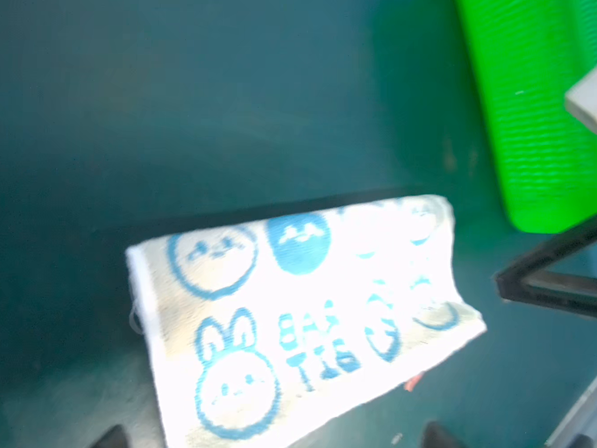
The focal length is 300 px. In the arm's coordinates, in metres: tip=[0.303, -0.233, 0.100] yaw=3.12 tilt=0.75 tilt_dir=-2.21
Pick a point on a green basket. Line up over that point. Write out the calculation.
Green basket: at (537, 107)
Where the gripper would land: (205, 363)
Error right in the image ≈ 0.299 m
Error up in the image ≈ 0.193 m
Image right, in the arm's axes = (cos(yaw), sin(yaw)) = (cos(3.12), sin(3.12)) = (-1.000, 0.022)
Image up, in the arm's axes = (-sin(yaw), cos(yaw)) = (-0.022, -1.000)
Move = error right × image right + error up × image up = 0.299 × (-1.000, 0.022) + 0.193 × (-0.022, -1.000) = (-0.303, -0.186) m
Goal = tip + move = (0.303, -0.233) + (-0.303, -0.186) = (0.000, -0.419) m
Distance to move = √((-0.303)² + (-0.186)²) = 0.356 m
Lined up already (within 0.02 m)? 0.356 ≥ 0.02, so no
